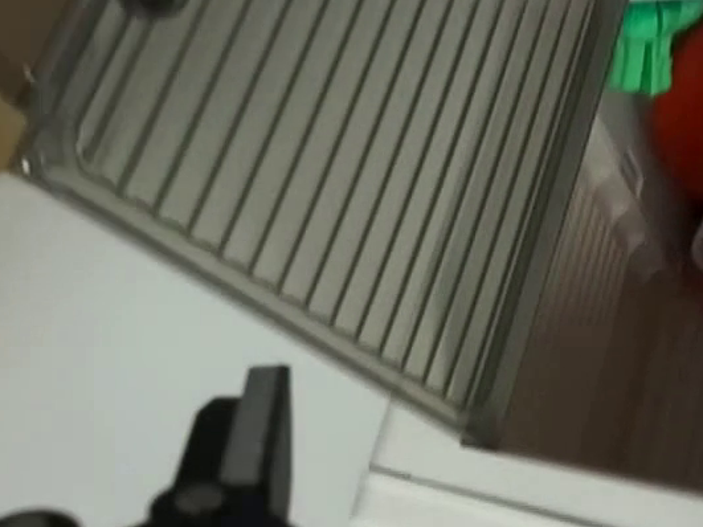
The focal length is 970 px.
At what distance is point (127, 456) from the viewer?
0.574 m

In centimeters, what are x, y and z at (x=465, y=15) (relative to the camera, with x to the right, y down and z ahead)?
(4.1, -8.9, 35.2)

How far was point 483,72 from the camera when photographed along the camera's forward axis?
360mm

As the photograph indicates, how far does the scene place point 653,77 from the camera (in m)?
0.403

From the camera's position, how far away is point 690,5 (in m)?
0.379

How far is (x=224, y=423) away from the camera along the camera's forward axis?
0.448ft

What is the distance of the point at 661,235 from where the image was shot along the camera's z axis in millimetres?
509

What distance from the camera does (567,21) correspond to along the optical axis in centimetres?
38.6

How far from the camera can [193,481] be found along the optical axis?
12.1 centimetres

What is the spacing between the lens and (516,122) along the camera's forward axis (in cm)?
37.4
